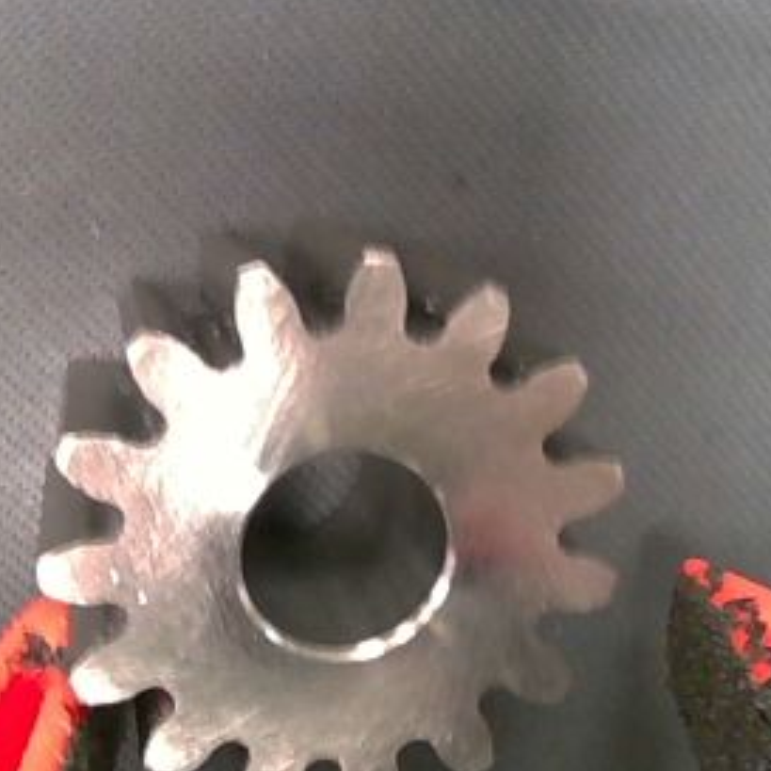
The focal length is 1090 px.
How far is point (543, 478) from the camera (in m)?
0.079
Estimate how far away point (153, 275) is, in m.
0.097
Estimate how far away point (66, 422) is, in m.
0.080
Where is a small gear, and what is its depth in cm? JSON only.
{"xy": [371, 388], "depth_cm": 7.6}
